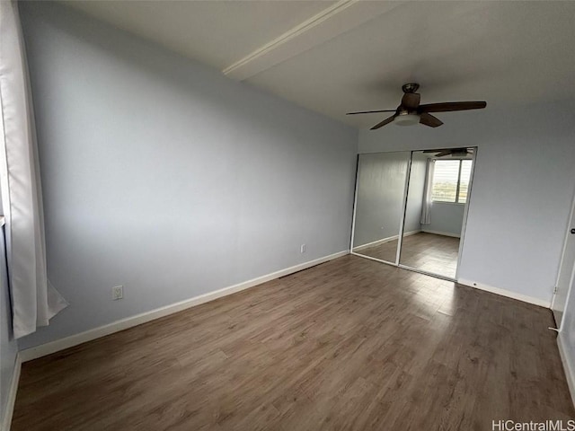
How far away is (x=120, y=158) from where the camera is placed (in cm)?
192

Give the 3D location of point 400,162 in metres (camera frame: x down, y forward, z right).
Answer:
(-1.01, 4.45, 2.16)

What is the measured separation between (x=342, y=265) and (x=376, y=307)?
4.69ft

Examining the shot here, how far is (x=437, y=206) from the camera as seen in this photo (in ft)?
19.2

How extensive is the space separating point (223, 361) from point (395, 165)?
438 centimetres

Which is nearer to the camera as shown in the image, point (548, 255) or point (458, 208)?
point (548, 255)

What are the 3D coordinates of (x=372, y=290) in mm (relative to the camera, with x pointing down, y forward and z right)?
(1018, 3158, 1153)

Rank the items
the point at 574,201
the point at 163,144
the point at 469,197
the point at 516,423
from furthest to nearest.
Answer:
the point at 469,197 → the point at 574,201 → the point at 163,144 → the point at 516,423

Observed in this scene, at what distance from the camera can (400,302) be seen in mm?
2844

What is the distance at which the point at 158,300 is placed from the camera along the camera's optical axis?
2266 millimetres

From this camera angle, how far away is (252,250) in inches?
119

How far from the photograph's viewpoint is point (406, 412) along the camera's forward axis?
1.44 m

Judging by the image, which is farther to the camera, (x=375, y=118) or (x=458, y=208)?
(x=458, y=208)

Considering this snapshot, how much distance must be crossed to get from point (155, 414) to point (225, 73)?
287cm

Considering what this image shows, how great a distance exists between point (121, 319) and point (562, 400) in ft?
11.1

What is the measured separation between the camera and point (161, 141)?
2.11 metres

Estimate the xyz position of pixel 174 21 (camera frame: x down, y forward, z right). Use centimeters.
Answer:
(-145, 173, -84)

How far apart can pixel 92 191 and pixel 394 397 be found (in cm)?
265

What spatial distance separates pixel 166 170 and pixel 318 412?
87.4 inches

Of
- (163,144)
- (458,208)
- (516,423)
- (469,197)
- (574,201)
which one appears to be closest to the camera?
(516,423)

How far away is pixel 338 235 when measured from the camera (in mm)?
4492

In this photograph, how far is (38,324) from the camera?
1554 mm

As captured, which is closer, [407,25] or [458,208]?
[407,25]
